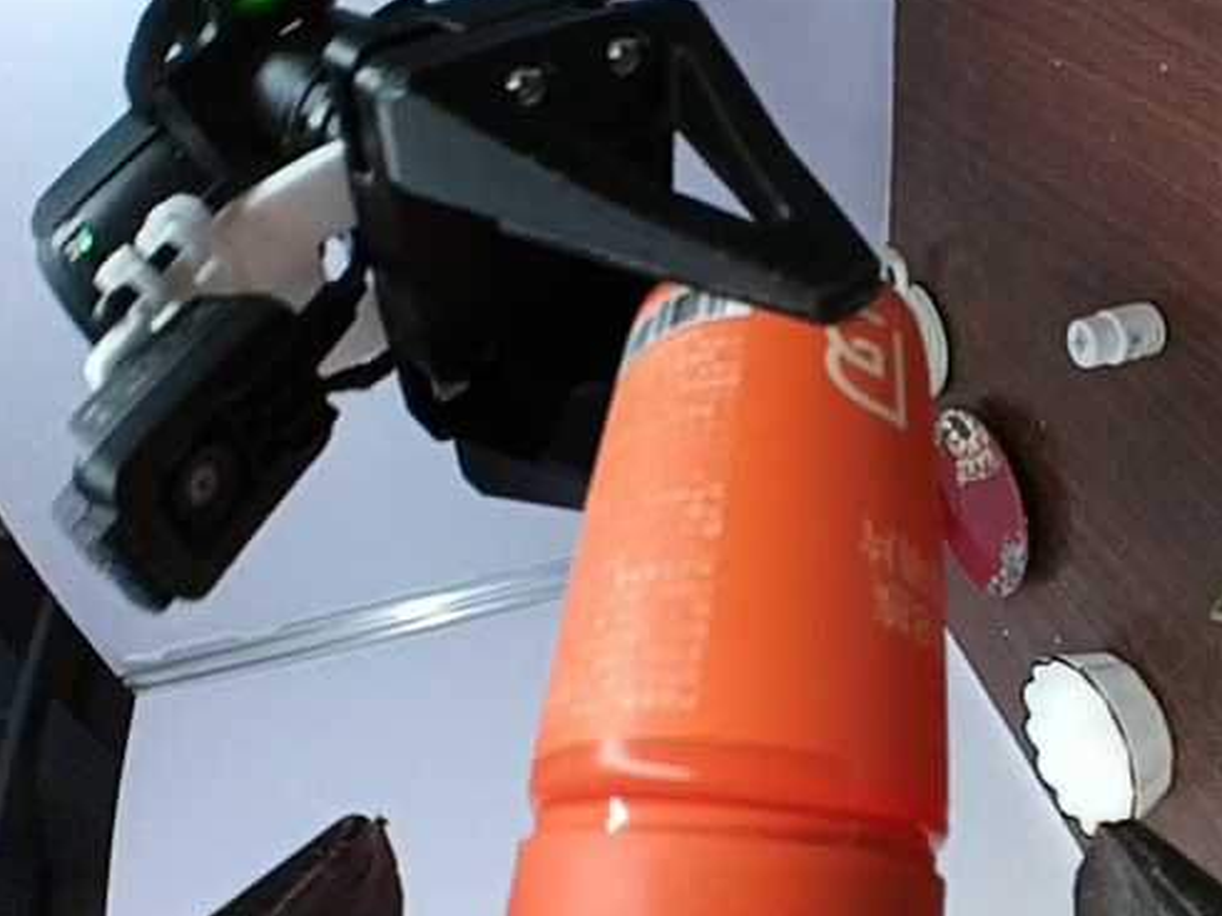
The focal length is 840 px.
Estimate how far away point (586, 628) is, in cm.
9.5
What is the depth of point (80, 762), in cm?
190.5
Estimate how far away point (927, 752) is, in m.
0.088
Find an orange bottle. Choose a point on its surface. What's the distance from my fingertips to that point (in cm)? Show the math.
Where the fingertips would meet: at (740, 881), depth ≈ 9.3 cm
Orange bottle: at (740, 762), depth ≈ 7.9 cm
Forward = object depth − fingertip depth = 7.9 − 9.3 = -1.4 cm
Right of the fingertips ≈ 0.0 cm
Down from the fingertips ≈ -2.2 cm
Distance = √(forward² + right² + down²) = √((-1.4)² + 0.0² + (-2.2)²) = 2.6 cm
